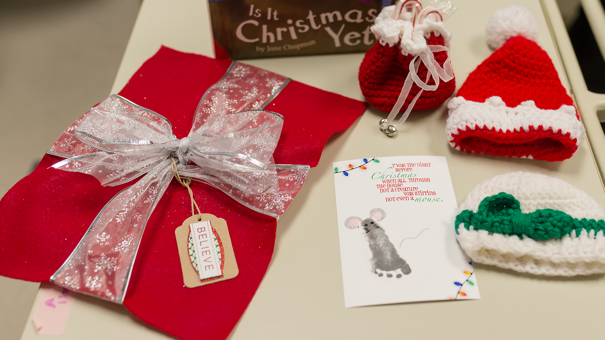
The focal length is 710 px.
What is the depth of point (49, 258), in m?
0.498
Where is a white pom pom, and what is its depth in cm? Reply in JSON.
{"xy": [510, 26], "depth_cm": 63.5}
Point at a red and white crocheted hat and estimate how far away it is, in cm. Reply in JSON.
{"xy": [514, 97], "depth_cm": 57.8}
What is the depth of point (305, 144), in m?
0.571
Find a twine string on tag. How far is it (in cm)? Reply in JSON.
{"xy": [187, 187], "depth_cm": 54.3}
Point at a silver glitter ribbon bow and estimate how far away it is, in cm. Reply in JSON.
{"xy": [149, 154], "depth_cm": 54.1}
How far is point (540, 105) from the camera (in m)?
0.572
